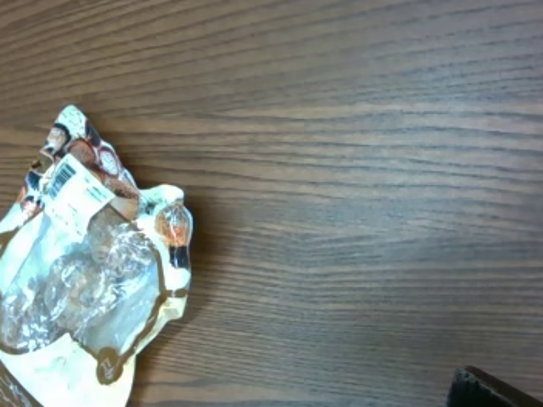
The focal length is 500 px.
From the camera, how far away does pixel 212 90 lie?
31.1 centimetres

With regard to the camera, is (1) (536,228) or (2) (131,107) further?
(2) (131,107)

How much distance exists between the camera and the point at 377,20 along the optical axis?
28.8 centimetres

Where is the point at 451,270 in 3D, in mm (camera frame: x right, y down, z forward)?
(91, 35, 273)

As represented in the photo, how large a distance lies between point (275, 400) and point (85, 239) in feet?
0.48

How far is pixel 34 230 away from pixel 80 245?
4.2 cm

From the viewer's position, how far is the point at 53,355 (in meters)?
0.30

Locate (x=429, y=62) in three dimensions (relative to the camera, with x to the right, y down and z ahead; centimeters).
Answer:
(8.2, -7.5, 28.1)

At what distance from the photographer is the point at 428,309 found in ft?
0.90

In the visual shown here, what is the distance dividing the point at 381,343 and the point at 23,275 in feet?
0.74

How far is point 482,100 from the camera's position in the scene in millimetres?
273

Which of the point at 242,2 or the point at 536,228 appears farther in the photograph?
the point at 242,2

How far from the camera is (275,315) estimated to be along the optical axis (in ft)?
0.96

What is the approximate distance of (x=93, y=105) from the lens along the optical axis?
332mm

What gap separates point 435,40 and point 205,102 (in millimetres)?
133

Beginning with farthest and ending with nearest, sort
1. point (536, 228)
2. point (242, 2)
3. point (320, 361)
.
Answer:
1. point (242, 2)
2. point (320, 361)
3. point (536, 228)

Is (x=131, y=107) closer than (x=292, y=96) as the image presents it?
No

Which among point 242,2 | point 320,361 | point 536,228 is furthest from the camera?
point 242,2

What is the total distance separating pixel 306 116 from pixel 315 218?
0.06 meters

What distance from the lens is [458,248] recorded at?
0.894 feet

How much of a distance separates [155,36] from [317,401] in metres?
0.25

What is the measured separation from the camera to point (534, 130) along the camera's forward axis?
0.27 meters

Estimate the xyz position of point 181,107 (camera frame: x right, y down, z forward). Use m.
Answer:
(-0.058, -0.061, 0.315)
